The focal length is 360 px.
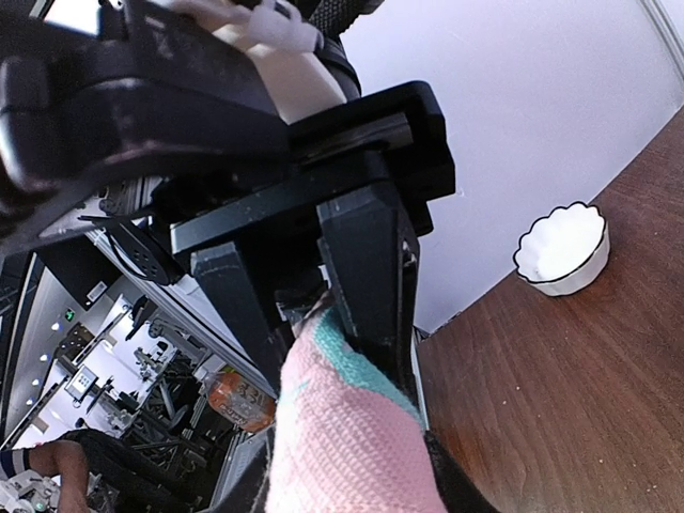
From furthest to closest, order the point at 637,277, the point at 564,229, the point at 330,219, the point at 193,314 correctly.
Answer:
the point at 193,314 > the point at 564,229 > the point at 637,277 > the point at 330,219

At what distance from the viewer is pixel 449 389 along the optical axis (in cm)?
44.6

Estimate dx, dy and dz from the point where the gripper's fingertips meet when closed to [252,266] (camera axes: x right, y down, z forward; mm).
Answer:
(-28, -51, 8)

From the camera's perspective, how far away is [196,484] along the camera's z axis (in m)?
2.51

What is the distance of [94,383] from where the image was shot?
256.4 cm

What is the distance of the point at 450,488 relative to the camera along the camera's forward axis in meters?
0.06

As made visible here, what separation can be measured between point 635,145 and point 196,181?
0.69m

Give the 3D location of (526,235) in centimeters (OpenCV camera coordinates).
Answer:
(25.5, -2.7, 47.5)

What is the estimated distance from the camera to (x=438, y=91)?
1.593 feet

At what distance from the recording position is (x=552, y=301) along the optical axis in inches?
16.22

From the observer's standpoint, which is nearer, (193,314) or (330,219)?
(330,219)

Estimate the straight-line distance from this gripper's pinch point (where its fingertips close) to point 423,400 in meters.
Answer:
0.42

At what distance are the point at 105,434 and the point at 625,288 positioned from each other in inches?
127.86

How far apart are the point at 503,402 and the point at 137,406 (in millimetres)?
3416

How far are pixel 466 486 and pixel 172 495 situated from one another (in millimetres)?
3168

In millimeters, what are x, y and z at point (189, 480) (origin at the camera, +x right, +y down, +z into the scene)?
(-1409, 2021, 2593)

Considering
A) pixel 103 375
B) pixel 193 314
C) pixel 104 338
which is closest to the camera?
pixel 193 314

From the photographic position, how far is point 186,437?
2.77 meters

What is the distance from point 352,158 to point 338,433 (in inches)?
2.60

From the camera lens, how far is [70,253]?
0.62 m

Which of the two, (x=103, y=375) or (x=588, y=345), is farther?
(x=103, y=375)

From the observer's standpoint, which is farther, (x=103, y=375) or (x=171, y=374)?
(x=171, y=374)

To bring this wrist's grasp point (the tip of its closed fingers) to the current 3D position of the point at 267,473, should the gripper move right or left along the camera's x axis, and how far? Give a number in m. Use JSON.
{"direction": "left", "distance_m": 0.019}

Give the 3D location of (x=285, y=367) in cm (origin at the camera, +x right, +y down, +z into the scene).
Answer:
(-1.7, 3.0, 9.4)

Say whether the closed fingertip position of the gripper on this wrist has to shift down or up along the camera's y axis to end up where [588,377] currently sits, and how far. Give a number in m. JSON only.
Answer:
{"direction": "down", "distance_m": 0.070}

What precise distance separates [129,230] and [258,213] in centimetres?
25.5

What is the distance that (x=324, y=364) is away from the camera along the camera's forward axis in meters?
0.09
